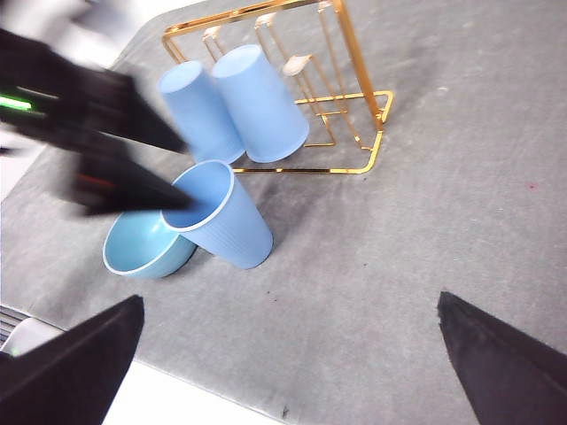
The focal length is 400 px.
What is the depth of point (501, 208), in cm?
35.5
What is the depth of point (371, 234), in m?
0.40
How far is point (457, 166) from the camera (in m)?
0.40
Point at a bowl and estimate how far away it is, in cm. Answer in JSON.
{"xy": [143, 248], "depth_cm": 51.3}
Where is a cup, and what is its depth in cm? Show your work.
Position in the image: (270, 123)
Opposite edges: (233, 50), (286, 156)
Apparent size = sqrt((286 - 233)^2 + (156 - 50)^2) = 119 px
Actual size: about 12.5 cm
Distance from the camera = focal length * actual size / apparent size = 400 * 12.5 / 119 = 42.0 cm
